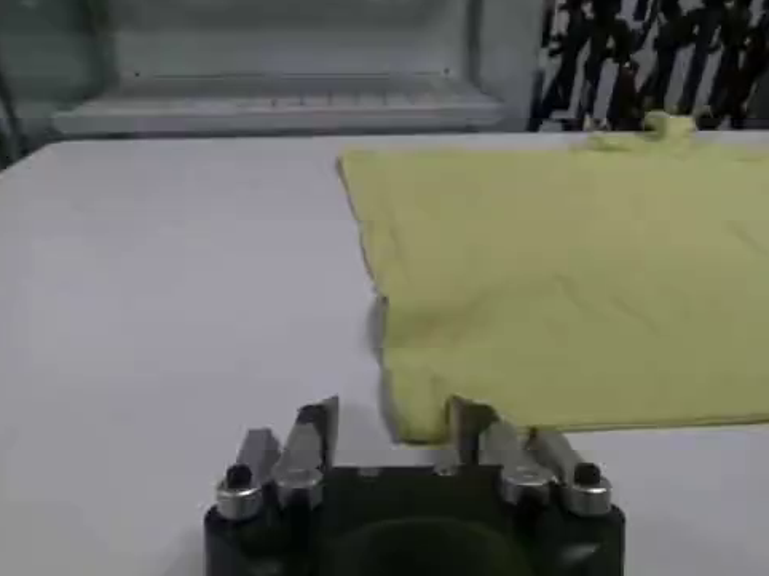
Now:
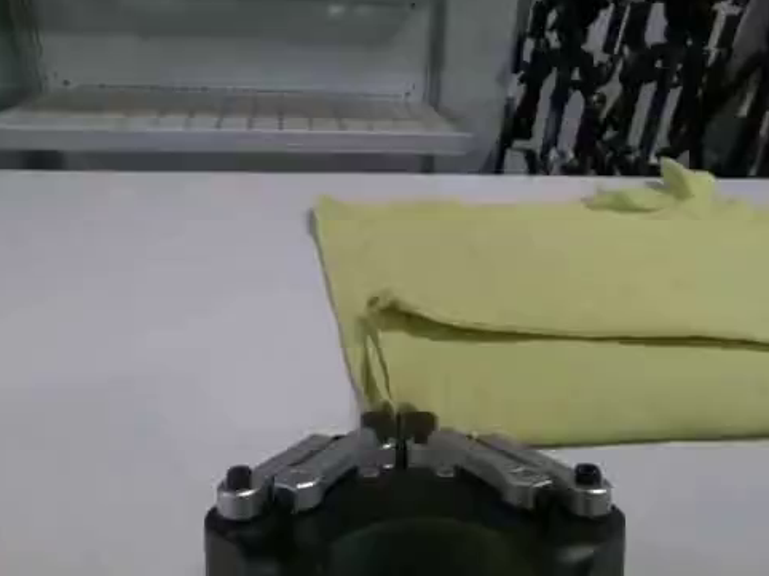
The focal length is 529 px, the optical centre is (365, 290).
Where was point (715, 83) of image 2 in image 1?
[760, 45]
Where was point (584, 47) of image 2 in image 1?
[618, 16]
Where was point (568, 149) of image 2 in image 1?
[602, 115]
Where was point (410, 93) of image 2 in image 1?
[449, 70]
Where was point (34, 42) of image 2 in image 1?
[112, 40]
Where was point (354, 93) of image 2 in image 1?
[397, 72]
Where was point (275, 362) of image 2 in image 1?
[334, 256]
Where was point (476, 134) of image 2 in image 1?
[508, 104]
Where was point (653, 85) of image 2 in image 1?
[690, 49]
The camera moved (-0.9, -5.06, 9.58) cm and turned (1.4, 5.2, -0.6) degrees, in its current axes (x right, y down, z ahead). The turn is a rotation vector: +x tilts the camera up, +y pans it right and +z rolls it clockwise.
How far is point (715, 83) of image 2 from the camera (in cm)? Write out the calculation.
Match in image 1: (760, 45)
Lens distortion: small
With the camera's turn undone = (760, 45) rotated by (-1.4, -5.2, 0.6) degrees = (688, 78)
Disparity in x = 688 - 715 = -27 px
Pixels from centre = 688 - 365 = 323 px
Depth = (focal length * move right - pixels from centre * move ahead) / disparity = (529 * (-0.9) - 323 * 9.58) / (-27) = (-476.1 - 3094.34) / (-27) = -3570.44 / (-27) = 132.2 cm
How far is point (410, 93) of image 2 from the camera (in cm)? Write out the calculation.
Match in image 1: (449, 70)
Lens distortion: small
With the camera's turn undone = (449, 70) rotated by (-1.4, -5.2, 0.6) degrees = (402, 88)
Disparity in x = 402 - 410 = -8 px, too small to triangulate
Depth by eye: about 128.8 cm
